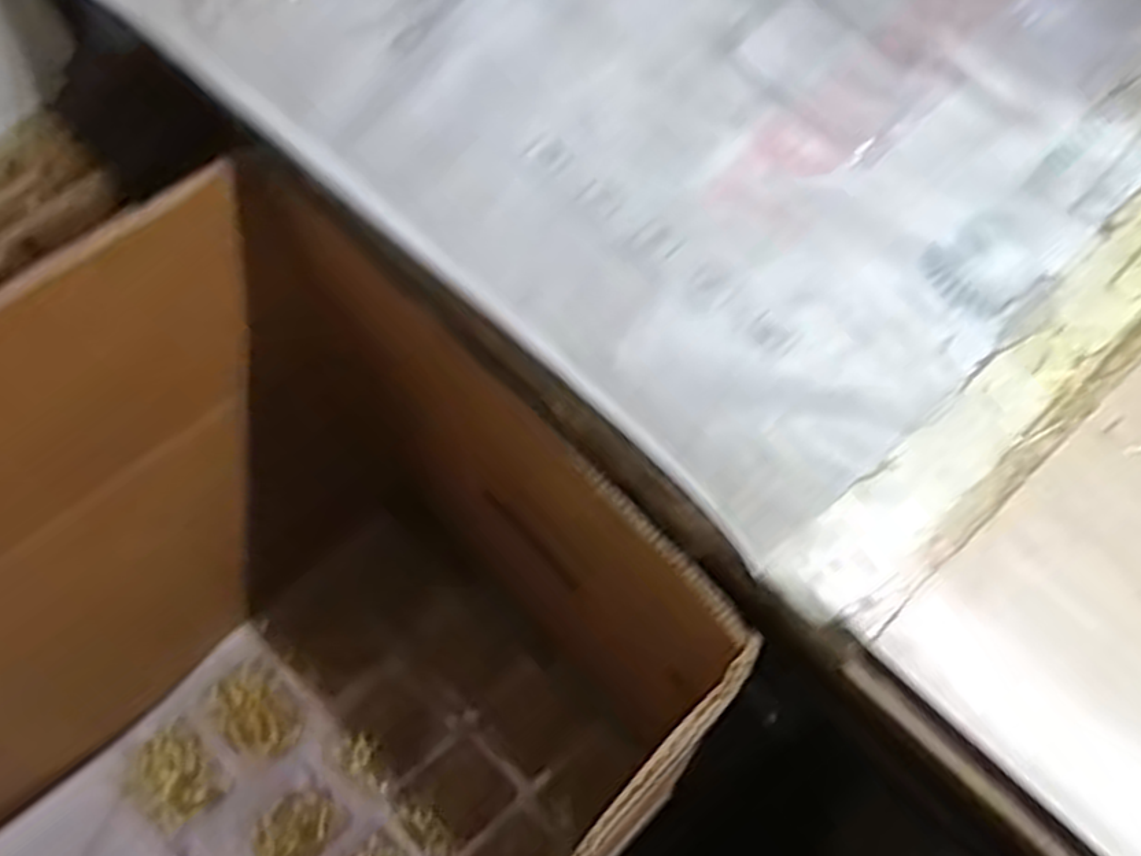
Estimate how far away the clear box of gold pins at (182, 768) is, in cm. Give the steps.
Endpoints: (146, 738), (200, 815)
Real size ≈ 6.6 cm
Size in pixels = sqrt((200 - 146)^2 + (815 - 738)^2) = 94 px
Focal length ≈ 1100 px
Depth = focal length * real size / size in pixels = 1100 * 6.6 / 94 = 77.2 cm
